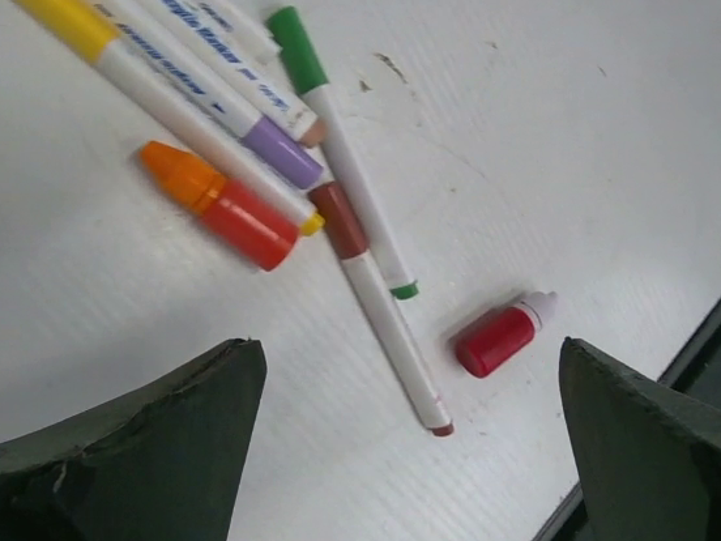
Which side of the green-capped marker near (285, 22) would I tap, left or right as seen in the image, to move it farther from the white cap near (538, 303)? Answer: right
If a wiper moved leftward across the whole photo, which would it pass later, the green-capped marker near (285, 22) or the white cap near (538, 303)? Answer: the green-capped marker
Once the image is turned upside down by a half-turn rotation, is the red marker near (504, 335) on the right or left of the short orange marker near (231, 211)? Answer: left
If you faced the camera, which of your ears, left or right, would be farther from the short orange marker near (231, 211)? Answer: left
